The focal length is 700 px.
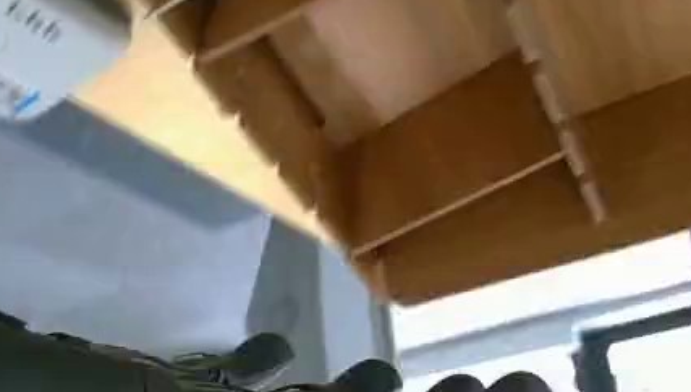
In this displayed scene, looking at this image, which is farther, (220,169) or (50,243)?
(50,243)

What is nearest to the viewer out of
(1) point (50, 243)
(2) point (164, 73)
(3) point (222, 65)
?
(3) point (222, 65)

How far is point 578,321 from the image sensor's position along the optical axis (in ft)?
11.616

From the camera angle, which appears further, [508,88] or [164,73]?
[164,73]

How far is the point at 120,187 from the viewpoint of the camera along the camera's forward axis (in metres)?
1.982

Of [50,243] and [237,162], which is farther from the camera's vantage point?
[50,243]

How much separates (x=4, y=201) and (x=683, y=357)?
3.261 meters

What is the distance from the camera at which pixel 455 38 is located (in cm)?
27.9

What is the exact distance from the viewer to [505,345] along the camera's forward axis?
3.714 meters

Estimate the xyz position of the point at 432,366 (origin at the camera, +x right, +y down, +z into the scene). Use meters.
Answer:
(0.490, 0.958, 3.883)

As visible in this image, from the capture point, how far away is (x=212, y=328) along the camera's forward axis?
330.6cm

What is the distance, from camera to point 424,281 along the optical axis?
30.1cm

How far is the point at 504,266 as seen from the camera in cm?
28.4

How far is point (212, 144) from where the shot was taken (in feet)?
1.414

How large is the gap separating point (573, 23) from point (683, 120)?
0.059m

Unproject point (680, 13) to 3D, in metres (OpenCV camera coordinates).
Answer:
(0.128, -0.069, 0.265)

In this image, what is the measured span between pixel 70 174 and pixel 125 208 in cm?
24.9

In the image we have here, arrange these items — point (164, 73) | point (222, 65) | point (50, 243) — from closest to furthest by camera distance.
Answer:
point (222, 65) → point (164, 73) → point (50, 243)

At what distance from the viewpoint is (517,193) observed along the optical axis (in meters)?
0.293

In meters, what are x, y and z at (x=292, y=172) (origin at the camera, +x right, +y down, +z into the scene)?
(-0.021, -0.009, 0.274)

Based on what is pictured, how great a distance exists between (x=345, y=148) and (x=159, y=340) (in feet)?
10.686

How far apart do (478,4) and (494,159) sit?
2.35 inches

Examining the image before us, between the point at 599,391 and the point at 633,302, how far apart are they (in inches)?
19.98
